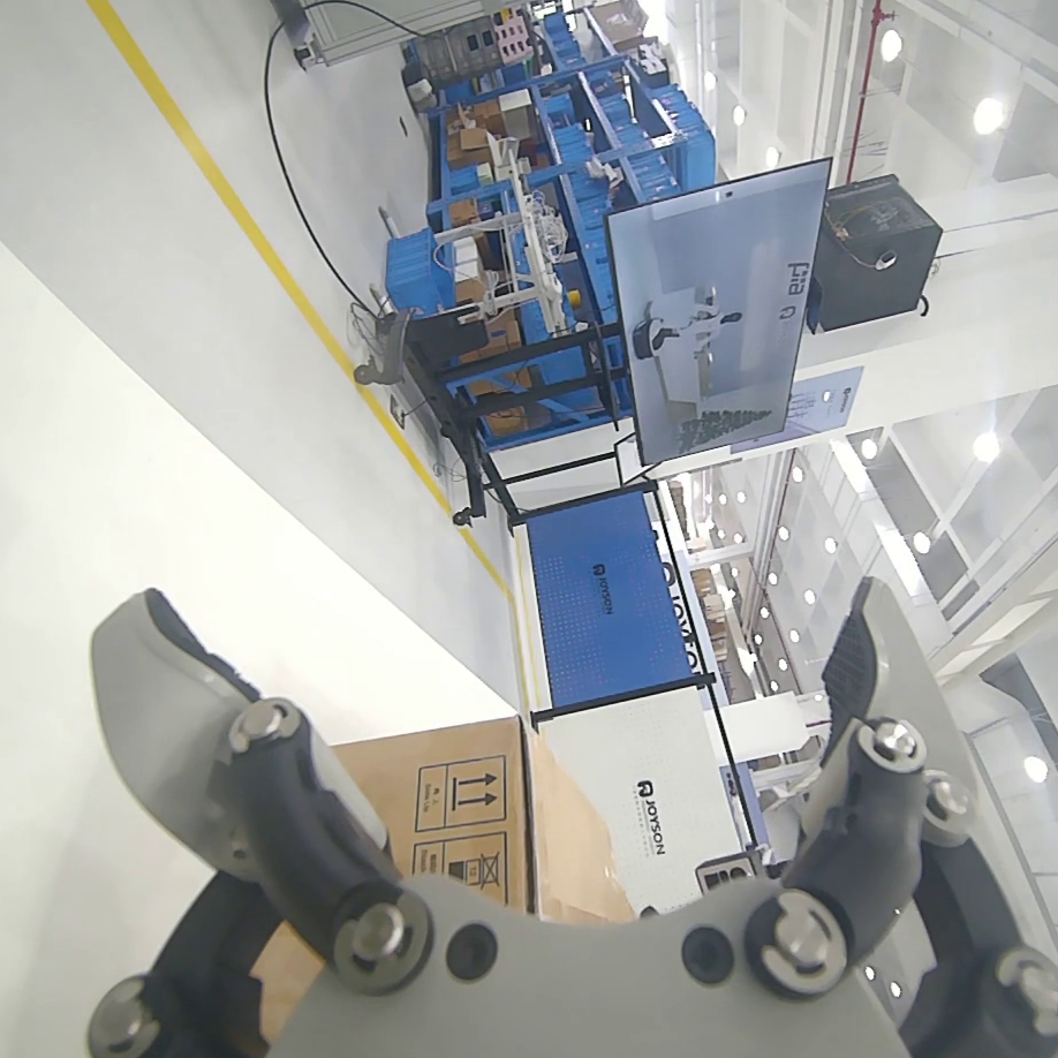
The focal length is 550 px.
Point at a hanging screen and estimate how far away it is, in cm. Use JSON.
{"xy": [718, 303], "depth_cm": 233.7}
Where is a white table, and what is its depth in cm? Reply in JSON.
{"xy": [63, 465], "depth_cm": 23.0}
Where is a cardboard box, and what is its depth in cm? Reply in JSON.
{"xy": [465, 802], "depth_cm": 27.9}
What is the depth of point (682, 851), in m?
2.844
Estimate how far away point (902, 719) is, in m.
0.087
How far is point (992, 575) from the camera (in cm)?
455.1
